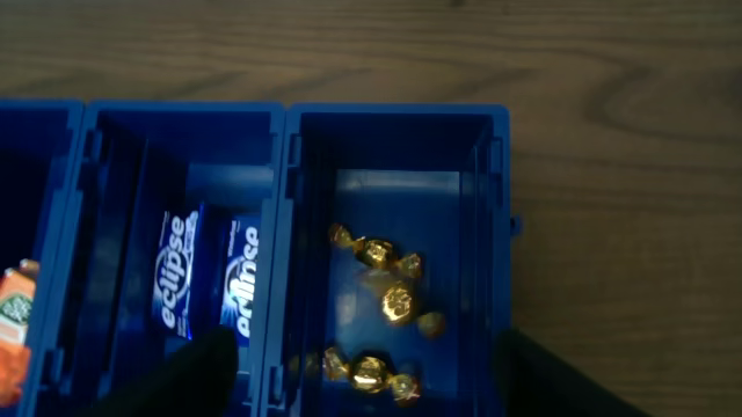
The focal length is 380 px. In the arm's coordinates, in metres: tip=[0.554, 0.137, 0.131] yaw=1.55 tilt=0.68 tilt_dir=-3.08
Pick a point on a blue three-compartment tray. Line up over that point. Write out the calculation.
Blue three-compartment tray: at (392, 169)
Spot straight below the gripper: (385, 303)
Offset right in the image ≈ 0.003 m
Offset up in the image ≈ 0.083 m
Image right, in the arm's axes = (cos(yaw), sin(yaw)) = (cos(1.55), sin(1.55)) = (0.021, 1.000)
Image up, in the arm's axes = (-sin(yaw), cos(yaw)) = (-1.000, 0.021)
Move = offset right · image right + offset up · image up = 0.003 · (0.021, 1.000) + 0.083 · (-1.000, 0.021) = (-0.083, 0.005) m
New position = tip + move = (0.554, 0.137) + (-0.083, 0.005) = (0.471, 0.142) m
Distance to move = √((-0.083)² + 0.005²) = 0.083 m
Lined up before the move (within 0.02 m)? 0.083 ≥ 0.02, so no
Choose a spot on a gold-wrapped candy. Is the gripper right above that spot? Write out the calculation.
Gold-wrapped candy: at (375, 250)
Spot straight below the gripper: (385, 303)
Offset right in the image ≈ -0.007 m
Offset up in the image ≈ 0.031 m
Image right, in the arm's axes = (cos(yaw), sin(yaw)) = (cos(1.55), sin(1.55)) = (0.021, 1.000)
Image up, in the arm's axes = (-sin(yaw), cos(yaw)) = (-1.000, 0.021)
Move = offset right · image right + offset up · image up = -0.007 · (0.021, 1.000) + 0.031 · (-1.000, 0.021) = (-0.031, -0.006) m
New position = tip + move = (0.554, 0.137) + (-0.031, -0.006) = (0.523, 0.131) m
Distance to move = √((-0.031)² + (-0.006)²) = 0.032 m
Lined up (within 0.02 m)? 0.032 ≥ 0.02, so no
